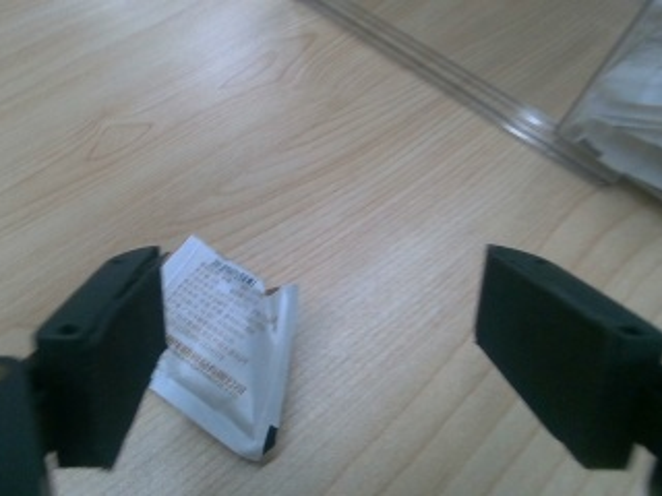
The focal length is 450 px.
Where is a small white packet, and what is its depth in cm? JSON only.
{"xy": [222, 342], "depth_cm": 13.7}
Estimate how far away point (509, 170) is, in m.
0.18
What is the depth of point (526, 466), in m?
0.13
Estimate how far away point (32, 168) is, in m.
0.18
